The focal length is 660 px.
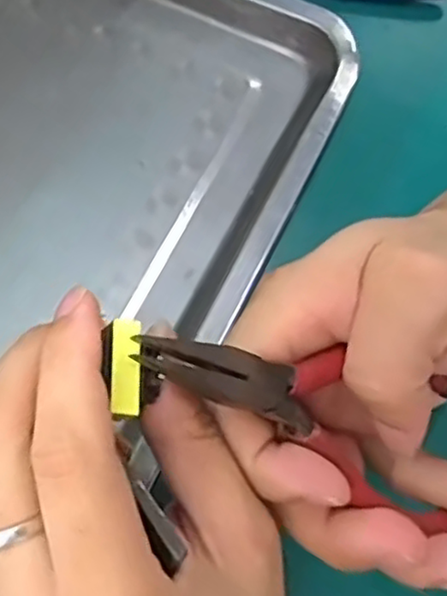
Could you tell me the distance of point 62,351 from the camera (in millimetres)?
170

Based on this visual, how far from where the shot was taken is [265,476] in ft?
0.662

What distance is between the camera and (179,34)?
1.147 feet

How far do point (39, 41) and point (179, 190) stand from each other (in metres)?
0.119

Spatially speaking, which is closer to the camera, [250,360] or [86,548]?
[86,548]

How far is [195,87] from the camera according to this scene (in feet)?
1.126

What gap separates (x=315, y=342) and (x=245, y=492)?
0.049 meters

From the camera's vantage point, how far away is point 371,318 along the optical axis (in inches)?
8.02

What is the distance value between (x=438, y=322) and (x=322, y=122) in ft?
0.498

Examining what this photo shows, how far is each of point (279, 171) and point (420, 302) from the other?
142 millimetres

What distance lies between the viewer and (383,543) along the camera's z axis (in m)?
0.211

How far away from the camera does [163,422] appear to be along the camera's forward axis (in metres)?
0.190

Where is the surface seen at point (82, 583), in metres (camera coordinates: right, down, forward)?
(-0.032, 0.061, 0.157)

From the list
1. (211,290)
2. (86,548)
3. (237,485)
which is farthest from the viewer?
(211,290)

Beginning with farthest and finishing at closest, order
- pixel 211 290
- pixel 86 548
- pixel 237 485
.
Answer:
pixel 211 290 → pixel 237 485 → pixel 86 548

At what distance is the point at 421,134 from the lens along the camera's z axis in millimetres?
1032

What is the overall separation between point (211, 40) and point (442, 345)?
0.728 feet

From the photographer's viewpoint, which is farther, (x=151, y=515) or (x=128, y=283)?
(x=128, y=283)

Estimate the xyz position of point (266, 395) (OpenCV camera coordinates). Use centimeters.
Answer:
(1.1, 2.5, 19.9)

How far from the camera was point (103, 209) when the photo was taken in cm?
32.4

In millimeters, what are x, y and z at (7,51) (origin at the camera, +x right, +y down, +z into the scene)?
(-119, -136, 338)

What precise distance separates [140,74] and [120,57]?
0.051 feet
